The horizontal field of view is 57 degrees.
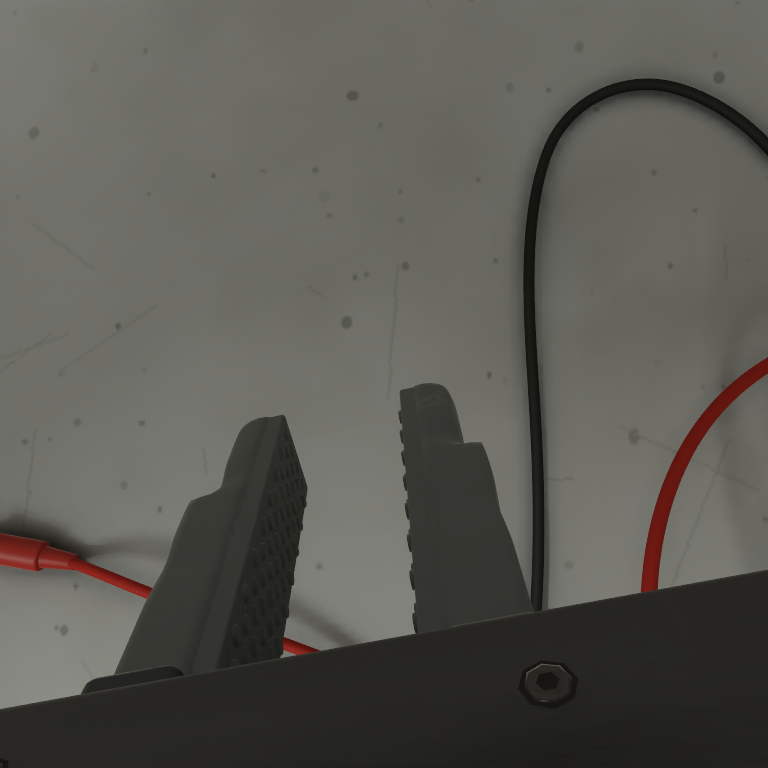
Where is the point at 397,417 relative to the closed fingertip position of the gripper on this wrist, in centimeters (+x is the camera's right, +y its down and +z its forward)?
(1.2, 0.0, 9.9)

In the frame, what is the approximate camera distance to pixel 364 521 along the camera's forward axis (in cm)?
25.1

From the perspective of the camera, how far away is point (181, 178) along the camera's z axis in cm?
27.6

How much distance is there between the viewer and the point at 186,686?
67 millimetres

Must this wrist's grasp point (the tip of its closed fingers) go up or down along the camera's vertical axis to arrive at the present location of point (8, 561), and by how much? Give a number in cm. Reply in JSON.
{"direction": "down", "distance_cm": 5.2}

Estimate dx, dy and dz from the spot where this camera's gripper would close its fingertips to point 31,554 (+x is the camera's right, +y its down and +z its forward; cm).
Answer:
(-12.0, 4.9, 9.7)

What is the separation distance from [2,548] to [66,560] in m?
0.02

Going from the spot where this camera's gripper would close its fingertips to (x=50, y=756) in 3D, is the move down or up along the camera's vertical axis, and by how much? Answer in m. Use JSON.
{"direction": "down", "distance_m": 0.021}

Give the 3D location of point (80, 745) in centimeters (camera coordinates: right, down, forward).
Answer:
(-2.7, 3.3, 6.3)

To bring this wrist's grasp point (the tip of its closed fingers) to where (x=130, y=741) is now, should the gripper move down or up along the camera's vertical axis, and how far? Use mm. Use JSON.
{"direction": "down", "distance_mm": 19}

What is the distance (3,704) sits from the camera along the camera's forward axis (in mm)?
257

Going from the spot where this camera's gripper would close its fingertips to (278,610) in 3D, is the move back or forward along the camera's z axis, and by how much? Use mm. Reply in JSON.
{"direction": "back", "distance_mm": 40}

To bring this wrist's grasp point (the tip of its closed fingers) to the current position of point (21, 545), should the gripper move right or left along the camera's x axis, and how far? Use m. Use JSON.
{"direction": "left", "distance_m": 0.124}

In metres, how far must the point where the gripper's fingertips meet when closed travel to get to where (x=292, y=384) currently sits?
0.11

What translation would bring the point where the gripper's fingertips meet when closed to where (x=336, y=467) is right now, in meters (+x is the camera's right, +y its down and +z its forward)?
(-0.010, 0.018, 0.099)

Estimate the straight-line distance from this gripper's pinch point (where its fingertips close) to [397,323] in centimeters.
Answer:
11.0

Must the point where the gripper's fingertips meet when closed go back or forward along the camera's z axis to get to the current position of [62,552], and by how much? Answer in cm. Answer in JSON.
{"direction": "forward", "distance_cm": 10.1}

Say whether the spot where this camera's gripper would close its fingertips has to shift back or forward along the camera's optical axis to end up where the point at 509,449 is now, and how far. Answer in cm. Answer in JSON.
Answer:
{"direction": "forward", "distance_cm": 9.3}
